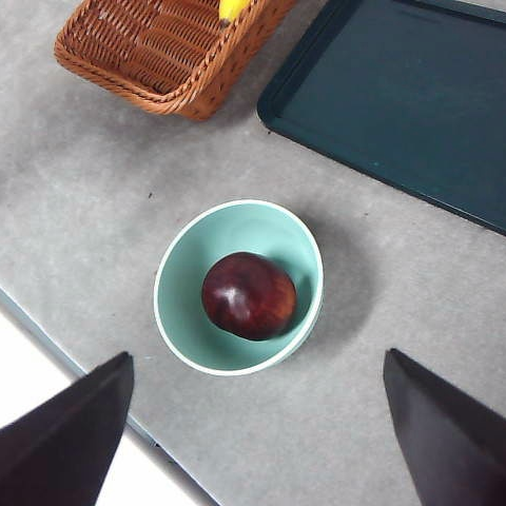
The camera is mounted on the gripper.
Q1. How long is a straight line from the fingertips to the dark tray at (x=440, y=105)? Answer in a sentence.
A1. I estimate 0.310 m.

Q2. Figure out the distance from the fingertips to the bowl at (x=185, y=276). Answer in a sentence.
A2. The fingertips are 0.243 m from the bowl.

Q3. What offset, measured in the gripper's frame, separates the fingertips from the wicker basket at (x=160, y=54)? Answer in a sentence.
A3. The move is 0.099 m left, 0.084 m up and 0.421 m forward.

